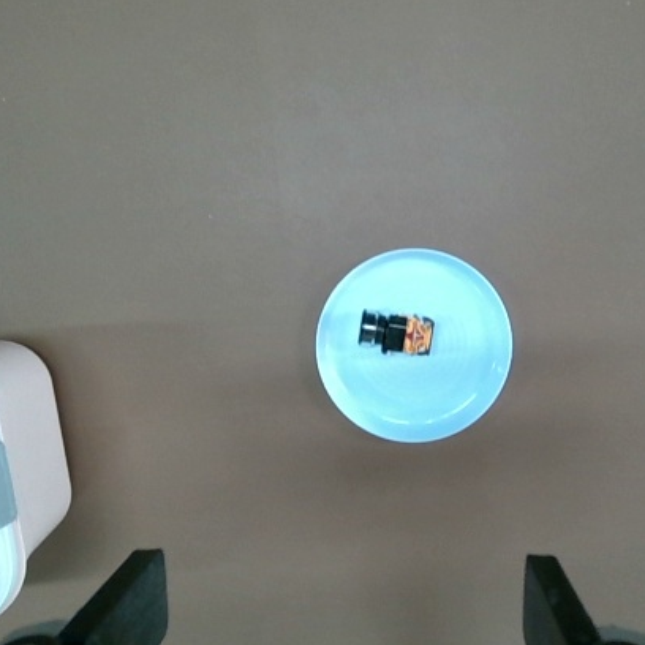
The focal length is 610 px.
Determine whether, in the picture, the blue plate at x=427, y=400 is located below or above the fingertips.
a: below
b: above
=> b
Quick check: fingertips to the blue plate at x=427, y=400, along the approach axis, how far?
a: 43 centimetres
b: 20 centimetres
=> a
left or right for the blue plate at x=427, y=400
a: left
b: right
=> b
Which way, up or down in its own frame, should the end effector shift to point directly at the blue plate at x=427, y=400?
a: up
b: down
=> b
